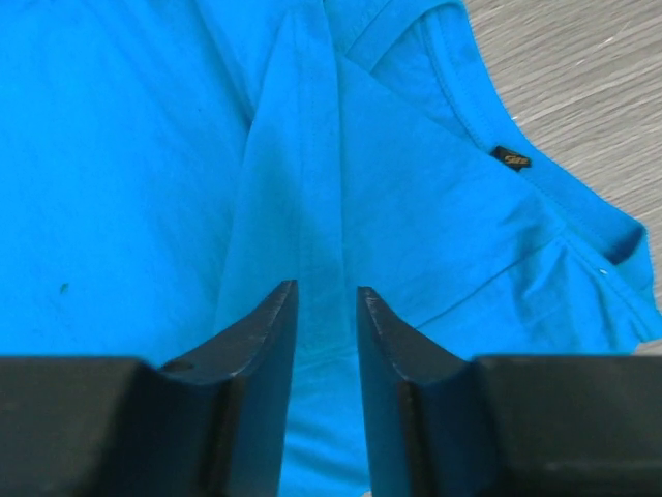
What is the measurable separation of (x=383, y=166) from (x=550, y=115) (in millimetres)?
85

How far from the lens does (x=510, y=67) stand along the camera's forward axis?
0.20m

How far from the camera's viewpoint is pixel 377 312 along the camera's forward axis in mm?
112

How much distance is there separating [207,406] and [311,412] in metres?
0.17

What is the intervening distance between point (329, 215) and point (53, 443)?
0.579 feet

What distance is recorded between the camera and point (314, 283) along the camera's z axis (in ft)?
0.67

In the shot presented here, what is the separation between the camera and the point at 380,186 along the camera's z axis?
200 millimetres

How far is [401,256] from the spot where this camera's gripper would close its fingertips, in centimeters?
6.6

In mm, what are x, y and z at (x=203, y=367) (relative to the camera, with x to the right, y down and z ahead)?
(-24, 22, 74)

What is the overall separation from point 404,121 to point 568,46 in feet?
0.28

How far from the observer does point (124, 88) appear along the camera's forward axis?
0.20 metres

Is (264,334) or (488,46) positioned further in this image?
(488,46)

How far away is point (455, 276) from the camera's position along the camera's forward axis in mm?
201

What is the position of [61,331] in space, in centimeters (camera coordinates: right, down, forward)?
(-14.5, 4.5, 21.4)

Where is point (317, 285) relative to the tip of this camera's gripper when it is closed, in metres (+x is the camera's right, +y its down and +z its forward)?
(-0.005, 0.001, 0.055)

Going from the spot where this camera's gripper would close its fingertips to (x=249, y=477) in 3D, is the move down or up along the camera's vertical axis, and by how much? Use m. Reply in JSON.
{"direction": "down", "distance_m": 0.026}

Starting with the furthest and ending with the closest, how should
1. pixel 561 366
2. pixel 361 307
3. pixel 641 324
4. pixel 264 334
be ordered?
pixel 641 324, pixel 361 307, pixel 264 334, pixel 561 366

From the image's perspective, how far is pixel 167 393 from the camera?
0.136 feet

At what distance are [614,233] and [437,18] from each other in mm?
134

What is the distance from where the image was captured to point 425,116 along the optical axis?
195 millimetres

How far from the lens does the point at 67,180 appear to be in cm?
21.0

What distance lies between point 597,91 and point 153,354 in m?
0.26

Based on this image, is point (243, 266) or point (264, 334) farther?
point (243, 266)

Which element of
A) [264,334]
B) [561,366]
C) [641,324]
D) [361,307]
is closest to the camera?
[561,366]

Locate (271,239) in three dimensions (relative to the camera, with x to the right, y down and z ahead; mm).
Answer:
(-30, -4, 199)

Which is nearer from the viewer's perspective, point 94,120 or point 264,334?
point 264,334

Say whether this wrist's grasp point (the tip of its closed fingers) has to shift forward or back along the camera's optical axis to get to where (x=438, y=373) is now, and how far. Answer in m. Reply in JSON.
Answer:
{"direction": "back", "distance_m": 0.077}
